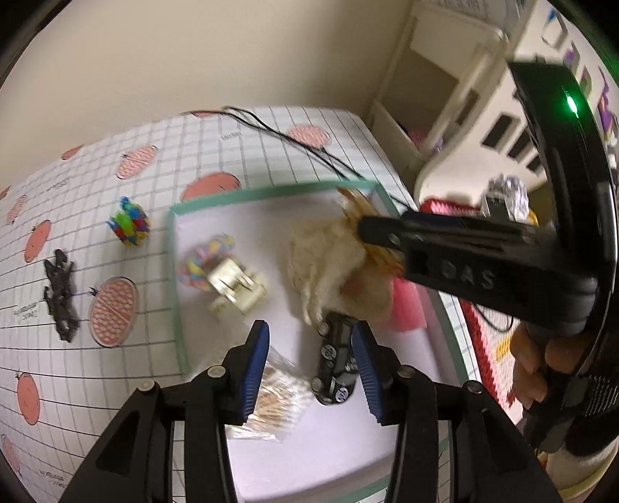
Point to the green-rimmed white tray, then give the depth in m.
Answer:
(271, 192), 0.234 m

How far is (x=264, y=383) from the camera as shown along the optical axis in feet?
0.45

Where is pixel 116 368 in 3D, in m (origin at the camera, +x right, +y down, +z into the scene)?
(-0.172, 0.100, 0.141)

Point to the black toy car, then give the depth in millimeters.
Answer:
(336,365), 155 millimeters

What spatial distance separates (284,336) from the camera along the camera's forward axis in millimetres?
189

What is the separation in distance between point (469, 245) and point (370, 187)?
0.22 metres

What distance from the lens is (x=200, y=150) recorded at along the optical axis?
28.1cm

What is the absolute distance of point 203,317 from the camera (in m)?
0.18

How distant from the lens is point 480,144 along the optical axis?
0.23 metres

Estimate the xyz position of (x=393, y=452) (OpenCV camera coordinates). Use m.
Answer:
(0.078, 0.181, 0.151)

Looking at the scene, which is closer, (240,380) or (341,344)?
(240,380)

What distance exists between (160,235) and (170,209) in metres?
0.04

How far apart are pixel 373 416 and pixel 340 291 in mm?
118

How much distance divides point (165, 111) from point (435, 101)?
0.61 metres

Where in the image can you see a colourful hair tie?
(205,259)

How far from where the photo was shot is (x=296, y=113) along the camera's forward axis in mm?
362

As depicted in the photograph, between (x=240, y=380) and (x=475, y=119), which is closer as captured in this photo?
(x=240, y=380)

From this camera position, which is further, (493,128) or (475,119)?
(493,128)

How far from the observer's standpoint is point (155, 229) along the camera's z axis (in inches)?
8.46

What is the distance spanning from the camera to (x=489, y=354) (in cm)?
21.9
